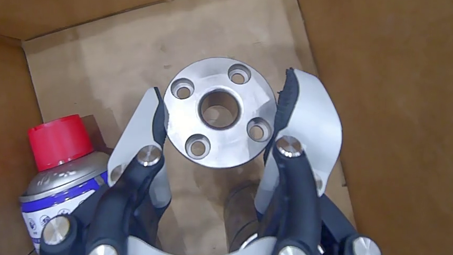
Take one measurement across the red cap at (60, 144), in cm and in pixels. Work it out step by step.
Physical size ≈ 2.6 cm
Edge pixels: (53, 121), (66, 162)
Size in the image = sqrt((66 - 53)^2 + (162 - 121)^2) = 43 px
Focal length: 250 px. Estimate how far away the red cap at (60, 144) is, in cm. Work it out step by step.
Depth = focal length * physical size / size in the image = 250 * 2.6 / 43 = 15.1 cm
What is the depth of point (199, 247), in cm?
20.1
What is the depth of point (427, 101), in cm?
9.7
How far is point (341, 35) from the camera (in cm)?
14.4
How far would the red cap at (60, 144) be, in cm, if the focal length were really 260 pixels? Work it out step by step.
Depth = focal length * physical size / size in the image = 260 * 2.6 / 43 = 15.7 cm
